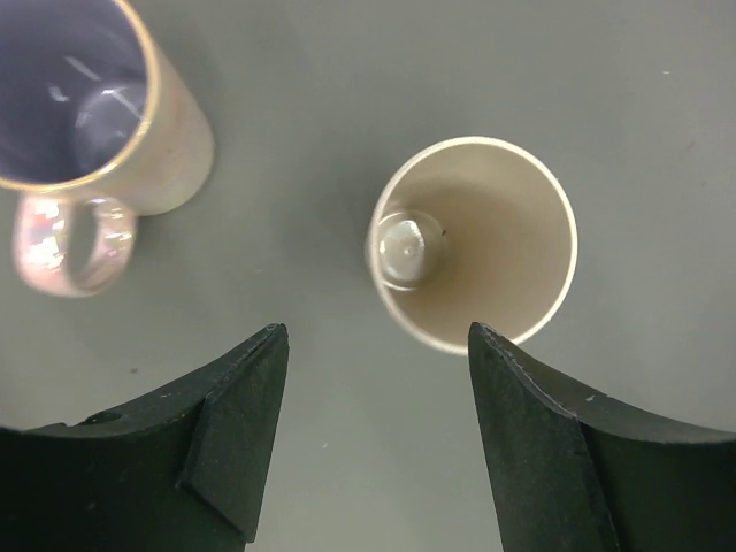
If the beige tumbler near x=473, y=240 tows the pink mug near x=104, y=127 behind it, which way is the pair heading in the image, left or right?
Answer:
right
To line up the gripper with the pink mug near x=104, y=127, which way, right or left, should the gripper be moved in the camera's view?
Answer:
left
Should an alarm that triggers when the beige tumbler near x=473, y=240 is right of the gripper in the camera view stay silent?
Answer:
no
